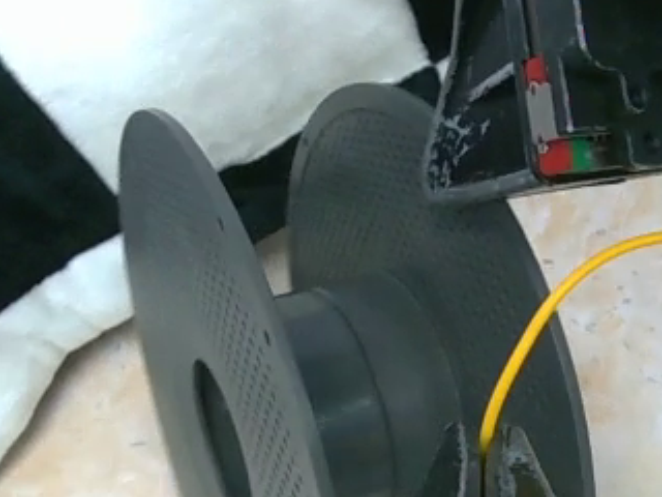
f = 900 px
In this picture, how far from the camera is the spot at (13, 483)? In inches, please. 17.2 inches
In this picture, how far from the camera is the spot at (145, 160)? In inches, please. 10.3 inches
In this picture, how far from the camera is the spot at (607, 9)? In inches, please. 5.4 inches
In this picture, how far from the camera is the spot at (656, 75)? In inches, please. 5.6 inches
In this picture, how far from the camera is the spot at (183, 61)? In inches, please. 14.8 inches
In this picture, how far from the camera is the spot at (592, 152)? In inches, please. 5.8 inches
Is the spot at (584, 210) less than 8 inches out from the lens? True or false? false
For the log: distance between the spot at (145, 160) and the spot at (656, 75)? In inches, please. 6.1 inches
